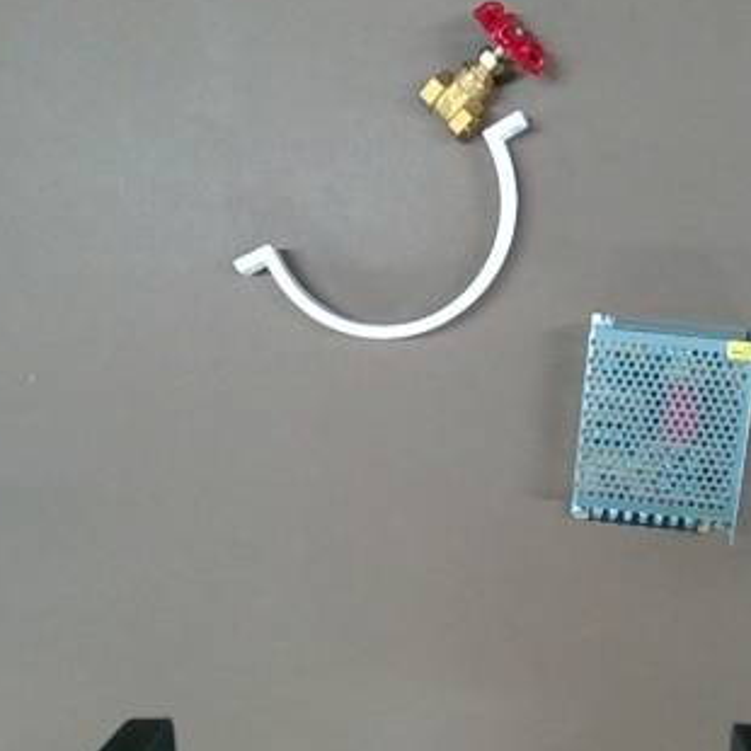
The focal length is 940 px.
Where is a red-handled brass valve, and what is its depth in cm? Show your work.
Pixel: (459, 95)
Opposite edges: (436, 113), (520, 29)
Apparent size = sqrt((520 - 436)**2 + (113 - 29)**2) = 119 px
Real size ~ 6.8 cm
Distance = focal length * real size / apparent size = 940 * 6.8 / 119 = 53.7 cm
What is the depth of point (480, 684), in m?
0.634
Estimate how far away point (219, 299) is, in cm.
60.4
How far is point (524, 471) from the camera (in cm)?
60.9
